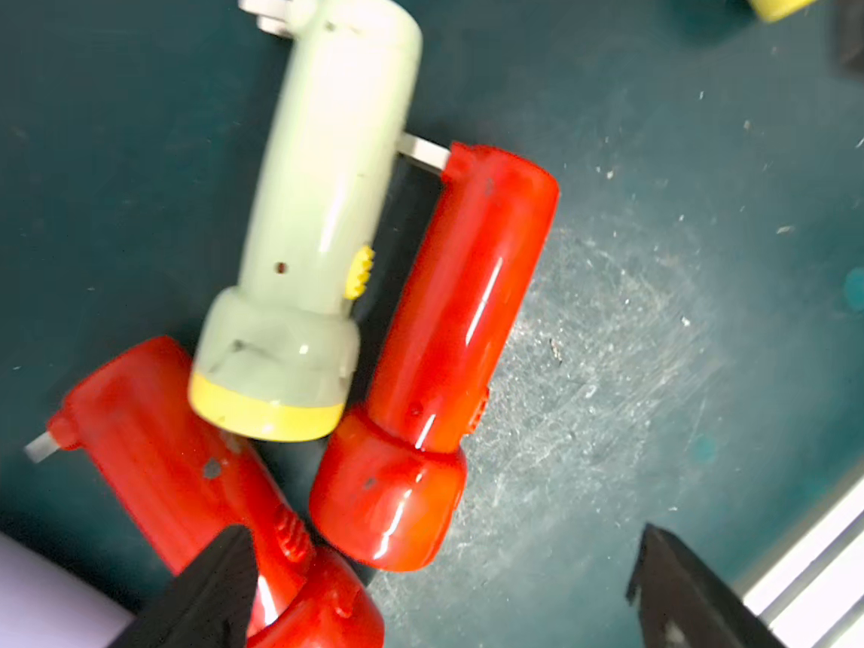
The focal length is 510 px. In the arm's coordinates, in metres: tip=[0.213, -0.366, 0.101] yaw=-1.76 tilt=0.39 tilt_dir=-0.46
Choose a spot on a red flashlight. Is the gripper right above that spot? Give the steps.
Red flashlight: at (390, 481)
Where the gripper would land: (424, 436)
Error right in the image ≈ -0.010 m
Error up in the image ≈ -0.010 m
Image right, in the arm's axes = (cos(yaw), sin(yaw)) = (cos(-1.76), sin(-1.76)) = (-0.188, -0.982)
Image up, in the arm's axes = (-sin(yaw), cos(yaw)) = (0.982, -0.188)
Move = error right × image right + error up × image up = -0.010 × (-0.188, -0.982) + (-0.010) × (0.982, -0.188) = (-0.008, 0.012) m
Target = tip + move = (0.213, -0.366) + (-0.008, 0.012) = (0.205, -0.354) m
Length of the move = √((-0.008)² + 0.012²) = 0.014 m
Lined up (within 0.02 m)? 0.014 < 0.02, so yes
